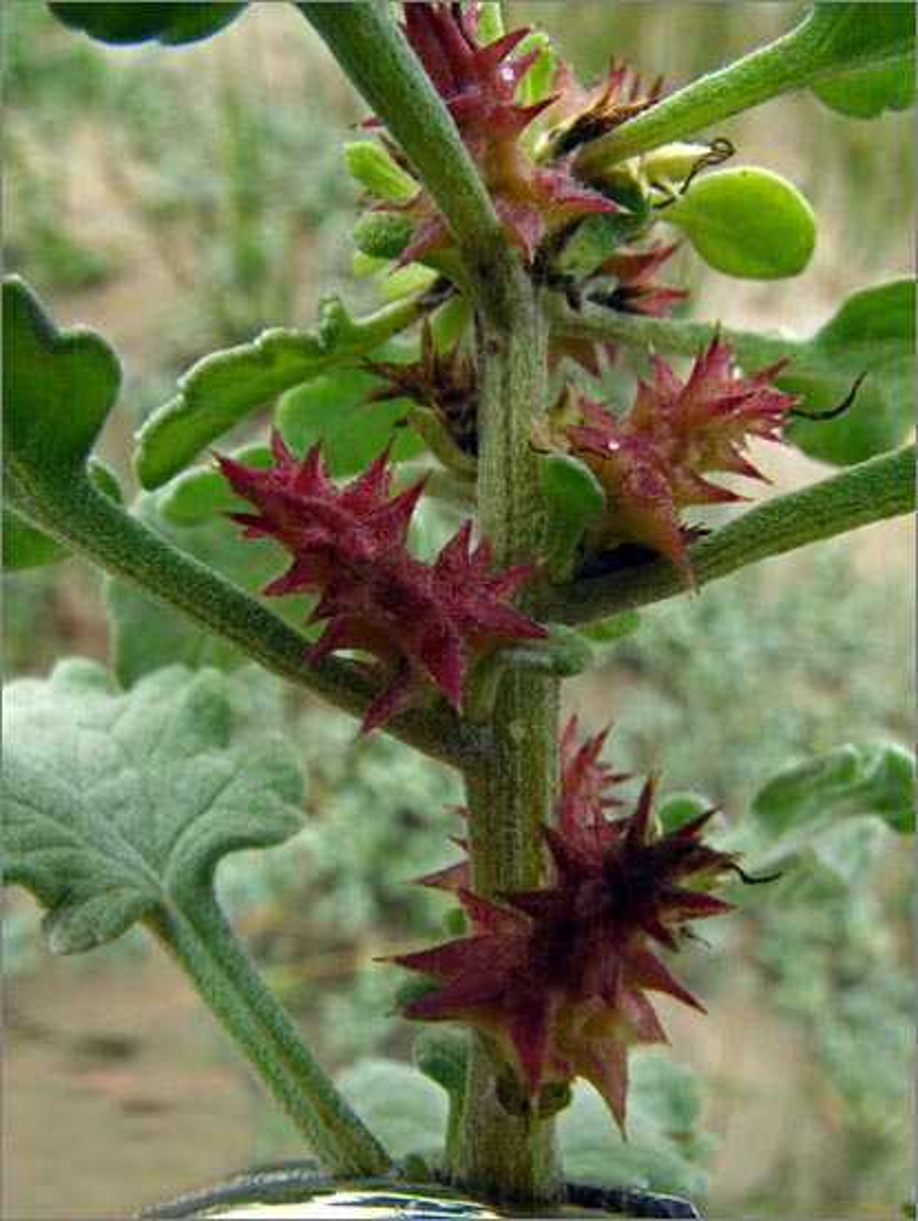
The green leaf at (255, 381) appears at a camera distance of nine centimetres.
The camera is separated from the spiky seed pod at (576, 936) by seven centimetres.
